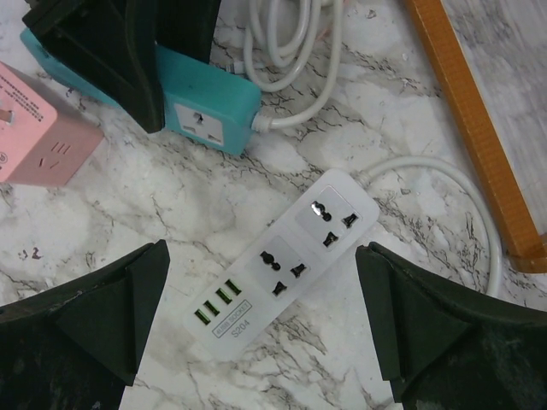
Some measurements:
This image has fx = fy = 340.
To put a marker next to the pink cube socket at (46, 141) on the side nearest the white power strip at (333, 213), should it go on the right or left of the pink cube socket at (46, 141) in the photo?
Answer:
right
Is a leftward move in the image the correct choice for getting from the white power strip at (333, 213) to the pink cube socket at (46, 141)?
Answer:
yes
